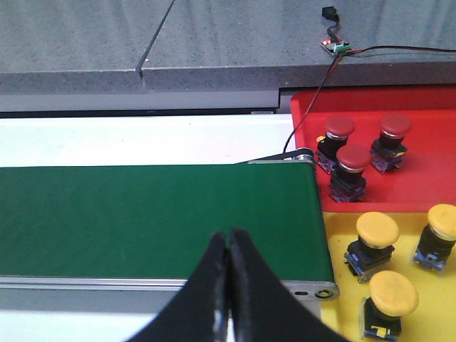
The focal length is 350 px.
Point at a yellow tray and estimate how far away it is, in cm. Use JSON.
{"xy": [429, 324], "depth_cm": 33.4}
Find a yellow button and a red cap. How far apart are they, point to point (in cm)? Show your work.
Yellow button: at (393, 293), depth ~ 28.4 cm
Red cap: at (339, 125), depth ~ 44.1 cm
Difference across the image ~ 15.4 cm
Depth difference = 44.1 - 28.4 = 15.7 cm
Distance = sqrt(difference across the image**2 + depth difference**2) = sqrt(15.4**2 + 15.7**2) = 22.0 cm
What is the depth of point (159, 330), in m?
0.065
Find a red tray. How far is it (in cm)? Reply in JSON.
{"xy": [423, 183], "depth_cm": 45.8}
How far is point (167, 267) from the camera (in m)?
0.326
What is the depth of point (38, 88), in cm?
58.6
